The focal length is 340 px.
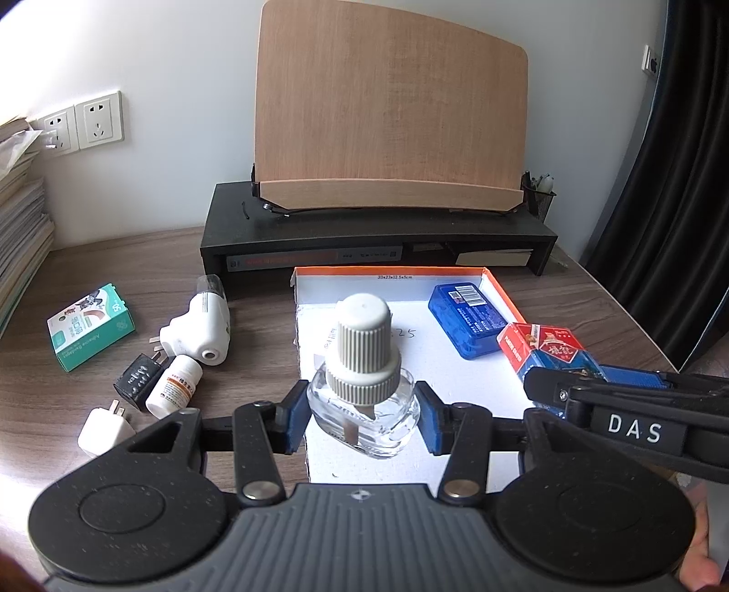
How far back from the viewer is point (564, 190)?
0.68 meters

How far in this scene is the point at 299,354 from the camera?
32.9 cm

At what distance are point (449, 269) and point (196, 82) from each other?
1.459 feet

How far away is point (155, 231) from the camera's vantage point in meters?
0.48

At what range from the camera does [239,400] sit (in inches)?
11.02

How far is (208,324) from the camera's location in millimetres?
281

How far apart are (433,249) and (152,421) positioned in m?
0.43

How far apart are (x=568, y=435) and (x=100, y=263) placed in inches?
22.58

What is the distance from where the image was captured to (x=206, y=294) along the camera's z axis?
30.0cm

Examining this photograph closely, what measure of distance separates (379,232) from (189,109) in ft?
1.13

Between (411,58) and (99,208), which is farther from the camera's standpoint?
(99,208)

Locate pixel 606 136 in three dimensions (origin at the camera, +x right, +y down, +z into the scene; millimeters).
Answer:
(595, -429, 594)

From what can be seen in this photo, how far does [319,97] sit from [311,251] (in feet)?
0.64

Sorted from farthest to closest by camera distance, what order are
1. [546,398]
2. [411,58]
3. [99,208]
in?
1. [99,208]
2. [411,58]
3. [546,398]

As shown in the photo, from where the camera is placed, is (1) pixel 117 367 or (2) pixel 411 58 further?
(2) pixel 411 58

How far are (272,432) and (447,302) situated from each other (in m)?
0.29

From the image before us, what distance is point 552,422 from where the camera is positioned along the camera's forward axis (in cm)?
8.2

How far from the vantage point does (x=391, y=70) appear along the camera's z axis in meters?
0.35

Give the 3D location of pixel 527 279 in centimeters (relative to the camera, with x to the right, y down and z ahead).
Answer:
(25.8, -5.0, 49.0)

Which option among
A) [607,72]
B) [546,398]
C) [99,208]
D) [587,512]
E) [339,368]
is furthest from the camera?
[607,72]

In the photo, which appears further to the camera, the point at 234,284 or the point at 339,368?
the point at 234,284

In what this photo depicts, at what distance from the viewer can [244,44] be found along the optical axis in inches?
13.83

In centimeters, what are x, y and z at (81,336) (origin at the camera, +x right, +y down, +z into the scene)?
(-29.2, 2.6, 26.2)
